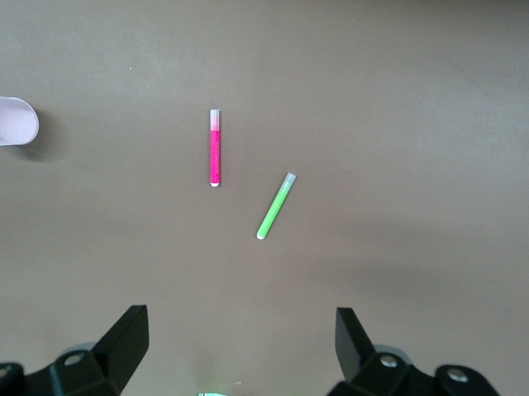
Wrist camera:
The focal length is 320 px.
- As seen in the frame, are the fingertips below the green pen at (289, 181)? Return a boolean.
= True
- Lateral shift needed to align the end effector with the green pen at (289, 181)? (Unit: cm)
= right: 5.5
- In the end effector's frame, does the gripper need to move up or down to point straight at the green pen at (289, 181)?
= up
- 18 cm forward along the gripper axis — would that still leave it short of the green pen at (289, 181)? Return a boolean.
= True
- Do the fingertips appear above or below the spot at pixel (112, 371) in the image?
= Above
